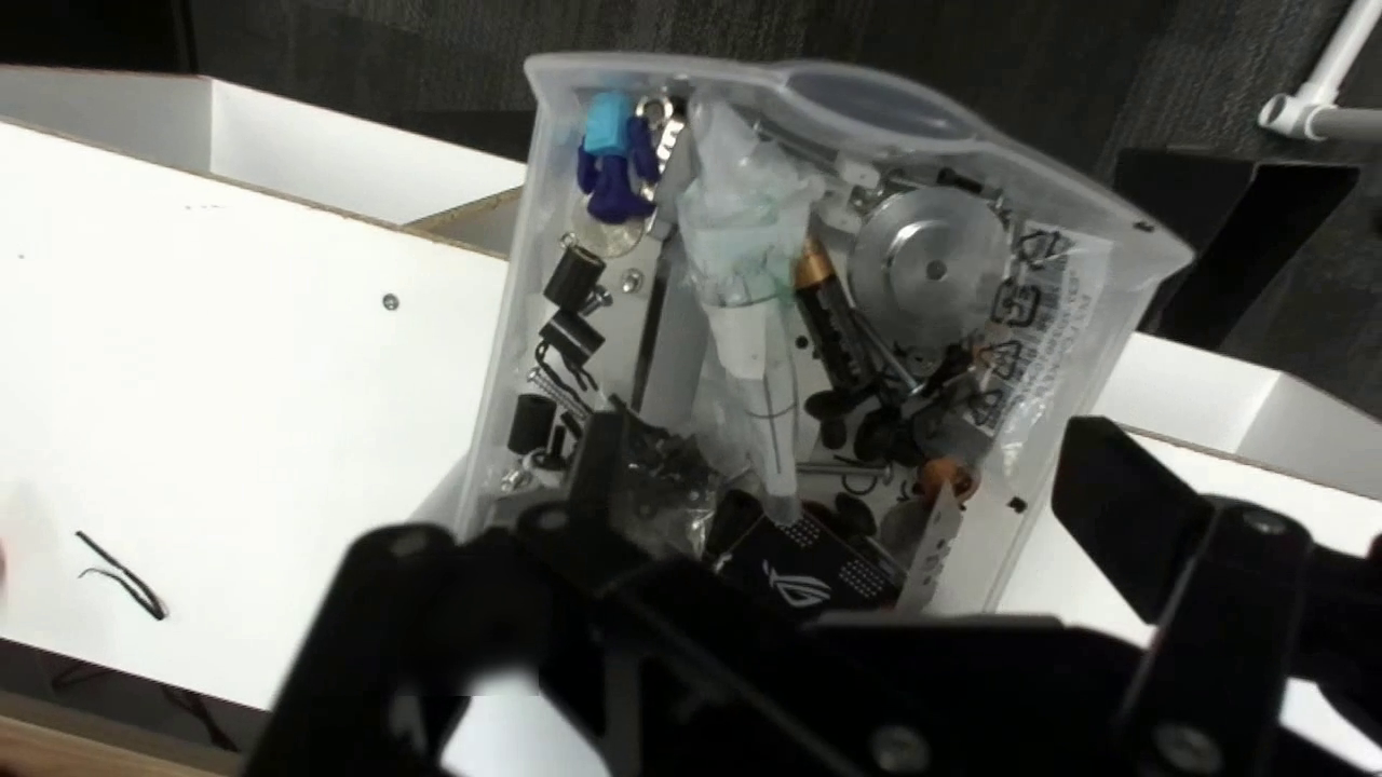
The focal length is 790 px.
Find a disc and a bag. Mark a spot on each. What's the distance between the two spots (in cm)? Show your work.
Disc: pixel (919, 237), depth ≈ 21.7 cm
Bag: pixel (752, 220), depth ≈ 20.9 cm
Offset across the image ≈ 4.6 cm
Depth offset = 21.7 - 20.9 = 0.8 cm
Straight-line distance = √(offset across the image² + depth offset²) = √(4.6² + 0.8²) = 4.7 cm
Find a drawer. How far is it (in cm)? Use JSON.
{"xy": [671, 70], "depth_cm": 18.5}
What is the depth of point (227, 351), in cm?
38.3
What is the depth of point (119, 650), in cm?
45.3
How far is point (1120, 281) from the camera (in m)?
0.193
